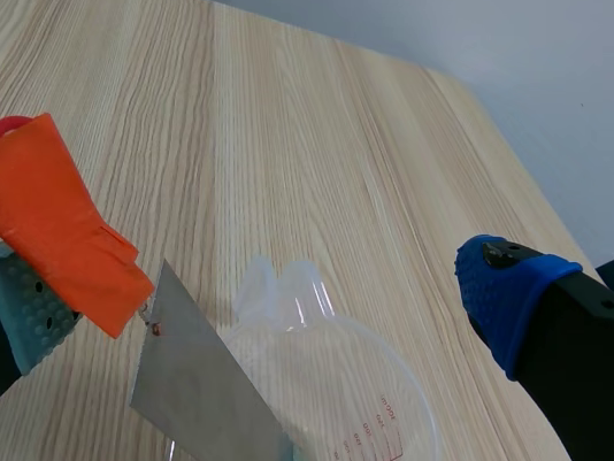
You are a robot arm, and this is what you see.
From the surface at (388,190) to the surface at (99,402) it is 11.8 in.
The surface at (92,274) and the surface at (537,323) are 3.4 in apart.
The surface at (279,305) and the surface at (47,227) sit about 5.1 in from each other.
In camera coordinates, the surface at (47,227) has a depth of 3.1 in.
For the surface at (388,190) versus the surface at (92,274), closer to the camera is the surface at (92,274).
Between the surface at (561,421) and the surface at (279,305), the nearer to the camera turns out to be the surface at (561,421).
